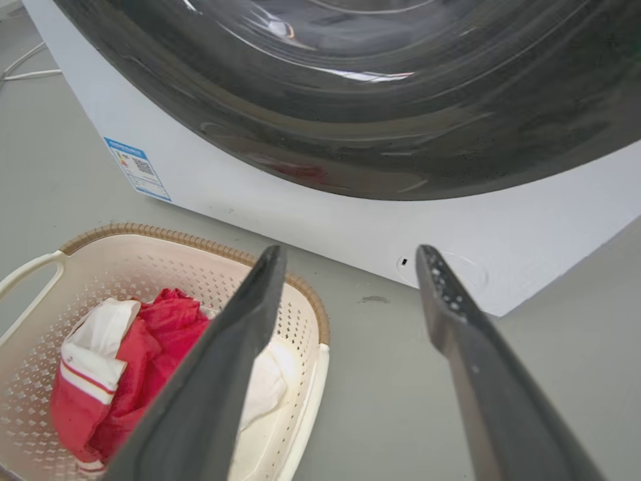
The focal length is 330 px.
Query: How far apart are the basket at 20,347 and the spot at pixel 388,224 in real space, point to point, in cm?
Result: approx 41.0 cm
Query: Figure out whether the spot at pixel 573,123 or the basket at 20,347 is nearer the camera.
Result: The spot at pixel 573,123 is closer.
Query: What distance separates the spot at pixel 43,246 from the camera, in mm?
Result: The spot at pixel 43,246 sits about 539 mm away.
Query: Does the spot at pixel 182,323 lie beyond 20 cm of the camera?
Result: yes
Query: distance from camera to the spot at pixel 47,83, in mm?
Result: 802 mm from the camera.
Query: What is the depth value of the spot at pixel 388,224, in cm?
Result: Around 38.9 cm.
